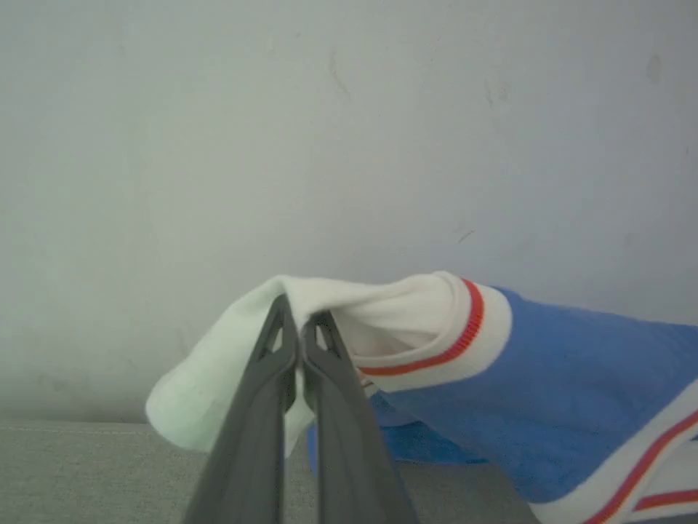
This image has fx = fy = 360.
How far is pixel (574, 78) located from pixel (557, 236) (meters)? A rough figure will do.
~0.13 m
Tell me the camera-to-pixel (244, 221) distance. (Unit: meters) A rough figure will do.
~0.29 m
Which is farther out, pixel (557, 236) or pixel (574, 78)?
pixel (557, 236)
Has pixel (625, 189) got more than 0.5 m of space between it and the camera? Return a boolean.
false
